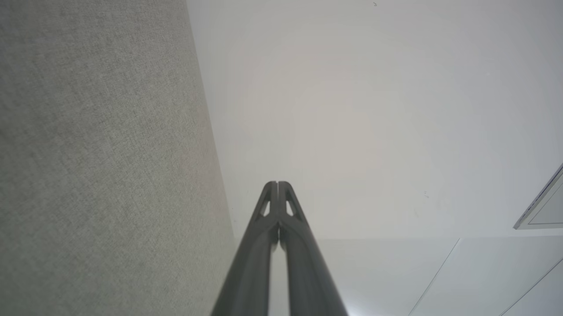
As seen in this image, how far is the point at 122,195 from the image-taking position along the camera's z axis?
6.68 inches

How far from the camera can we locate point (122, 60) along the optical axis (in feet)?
0.567

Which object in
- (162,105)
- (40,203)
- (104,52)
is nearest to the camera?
(40,203)

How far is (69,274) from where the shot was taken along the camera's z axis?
0.413 ft

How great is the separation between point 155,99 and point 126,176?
8.5 centimetres

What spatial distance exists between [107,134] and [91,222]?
0.063 meters

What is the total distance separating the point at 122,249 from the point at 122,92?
5.01 inches

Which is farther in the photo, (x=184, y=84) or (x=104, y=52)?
(x=184, y=84)

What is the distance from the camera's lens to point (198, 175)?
30.7 cm

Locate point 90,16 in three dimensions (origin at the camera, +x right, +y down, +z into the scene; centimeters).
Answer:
(-13.2, -9.4, 14.2)

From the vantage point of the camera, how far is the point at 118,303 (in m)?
0.160

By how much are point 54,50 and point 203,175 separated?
0.230 metres

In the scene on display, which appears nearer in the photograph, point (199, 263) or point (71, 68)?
point (71, 68)

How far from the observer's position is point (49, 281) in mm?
114

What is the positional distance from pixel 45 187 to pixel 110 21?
128 millimetres

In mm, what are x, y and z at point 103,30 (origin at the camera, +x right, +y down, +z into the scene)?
(-131, -89, 153)

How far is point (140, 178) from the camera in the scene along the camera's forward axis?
0.622 ft

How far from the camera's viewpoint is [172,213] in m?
0.236

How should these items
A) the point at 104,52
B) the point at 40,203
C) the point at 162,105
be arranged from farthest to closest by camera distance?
1. the point at 162,105
2. the point at 104,52
3. the point at 40,203

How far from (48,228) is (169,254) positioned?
5.13 inches

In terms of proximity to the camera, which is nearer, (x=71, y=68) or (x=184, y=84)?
(x=71, y=68)

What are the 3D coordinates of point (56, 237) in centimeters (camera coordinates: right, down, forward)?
(-13.2, 5.1, 12.0)

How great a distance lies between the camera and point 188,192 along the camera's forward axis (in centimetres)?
27.5
